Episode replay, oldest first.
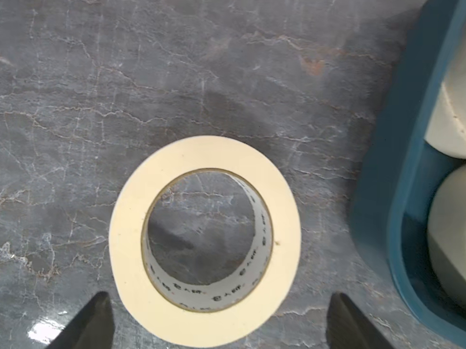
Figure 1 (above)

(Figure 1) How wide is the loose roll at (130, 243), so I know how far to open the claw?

Best guess: 0.115 m.

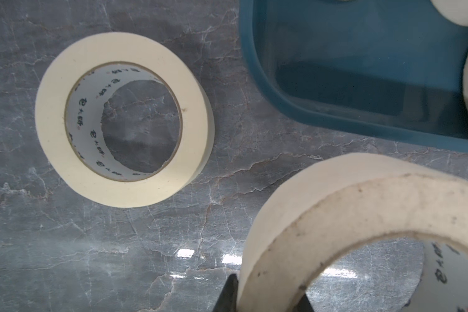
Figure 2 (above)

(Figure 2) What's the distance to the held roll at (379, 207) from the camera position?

Maybe 0.066 m.

